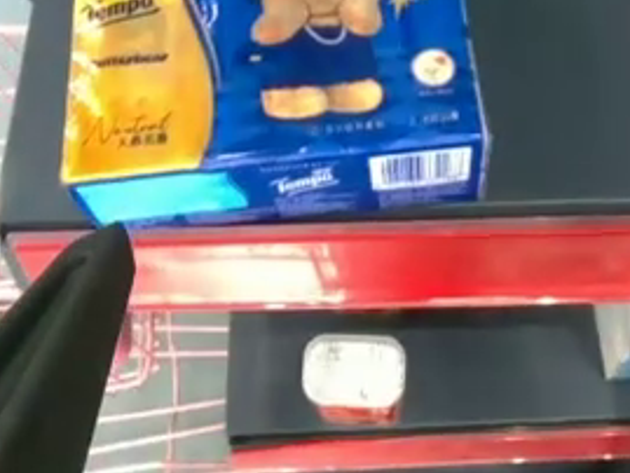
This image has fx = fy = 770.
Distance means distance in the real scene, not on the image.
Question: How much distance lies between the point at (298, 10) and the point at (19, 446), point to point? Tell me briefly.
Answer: ~24.0 cm

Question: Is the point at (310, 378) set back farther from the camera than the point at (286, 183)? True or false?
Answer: True.

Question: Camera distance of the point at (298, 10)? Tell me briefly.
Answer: About 30.0 cm.

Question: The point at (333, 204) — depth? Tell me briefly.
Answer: Estimated at 30.4 cm.

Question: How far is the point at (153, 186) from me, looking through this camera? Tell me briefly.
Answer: It's about 29.3 cm away.

